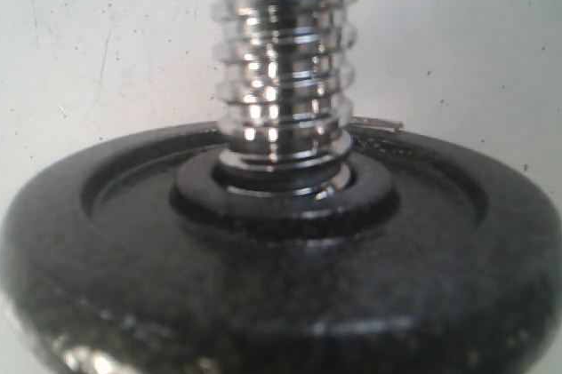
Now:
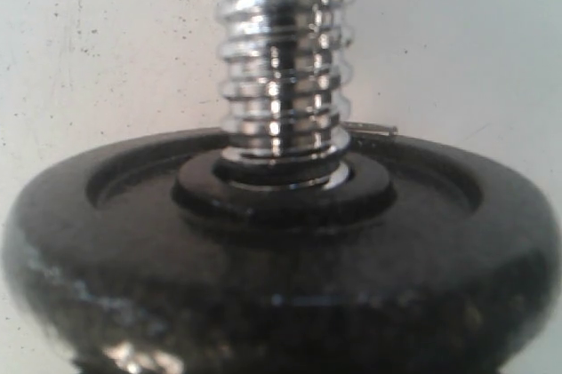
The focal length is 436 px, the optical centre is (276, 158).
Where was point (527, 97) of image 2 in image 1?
out of view
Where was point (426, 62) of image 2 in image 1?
[561, 64]
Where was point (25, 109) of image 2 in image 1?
[146, 28]
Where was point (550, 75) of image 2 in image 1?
out of view
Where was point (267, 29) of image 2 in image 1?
moved
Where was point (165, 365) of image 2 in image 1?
moved
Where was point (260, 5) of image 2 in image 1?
moved
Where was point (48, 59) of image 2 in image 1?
out of view
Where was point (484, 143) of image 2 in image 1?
out of view
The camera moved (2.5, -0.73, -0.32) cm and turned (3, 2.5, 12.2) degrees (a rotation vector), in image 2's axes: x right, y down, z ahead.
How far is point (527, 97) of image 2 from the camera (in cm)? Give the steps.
In image 1: out of view, so can't triangulate
Depth ≈ 14.6 cm
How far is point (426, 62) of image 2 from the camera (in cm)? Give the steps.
In image 1: (561, 64)
Lens distortion: small
Without the rotation = (561, 64) rotated by (-3, -2.5, -12.2) degrees = (509, 36)
Shift in x = 509 − 426 = 83 px
Pixels from centre = 509 − 276 = 233 px
Depth = (focal length × move right − pixels from centre × move ahead) / shift = (436 × 2.5 − 233 × (-0.32)) / 83 = (1090 − (-74.56)) / 83 = 1164.56 / 83 = 14.0 cm
